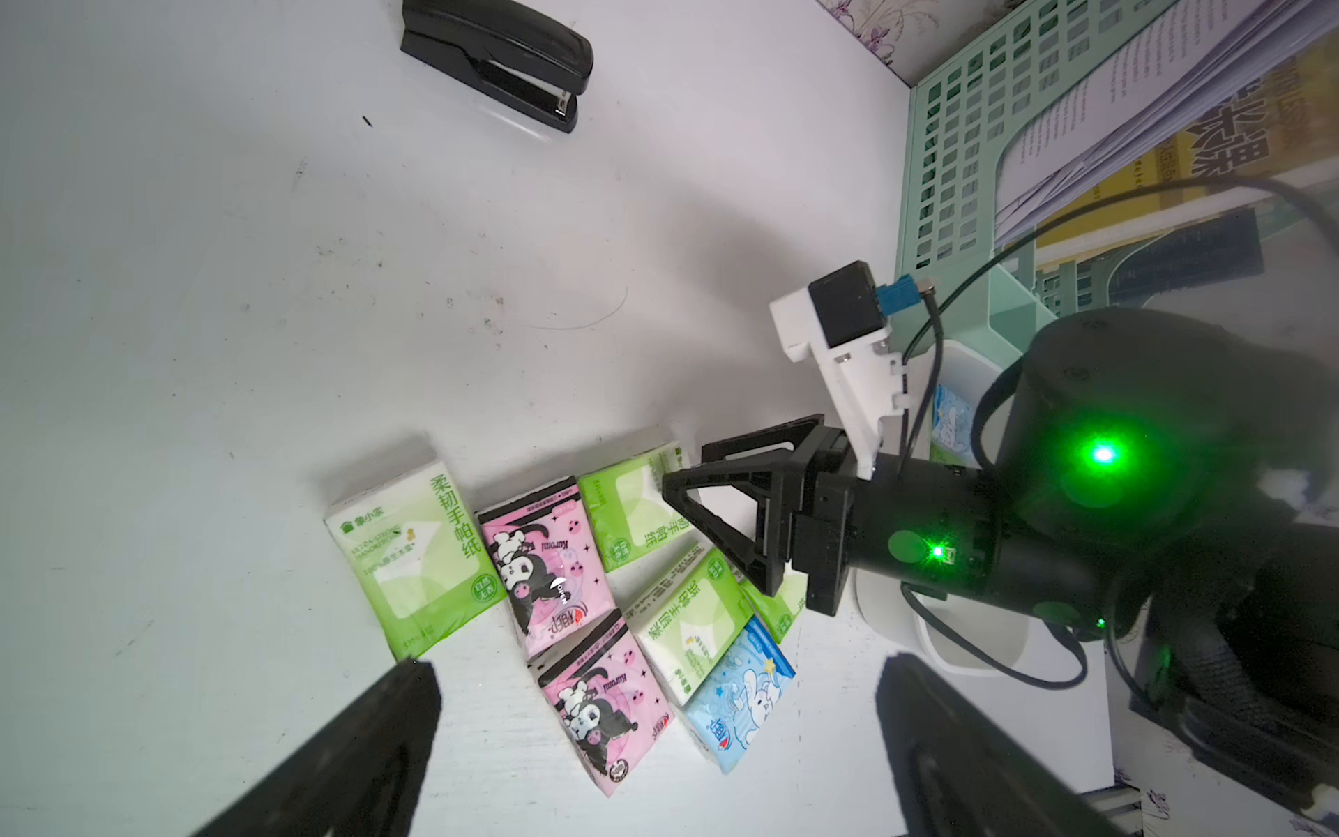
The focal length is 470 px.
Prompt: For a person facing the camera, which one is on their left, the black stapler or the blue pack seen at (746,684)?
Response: the blue pack

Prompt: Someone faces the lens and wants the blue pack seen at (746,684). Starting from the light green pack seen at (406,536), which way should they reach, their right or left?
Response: left

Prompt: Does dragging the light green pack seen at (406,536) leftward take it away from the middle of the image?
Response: yes

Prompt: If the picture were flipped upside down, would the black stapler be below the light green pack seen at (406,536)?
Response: yes

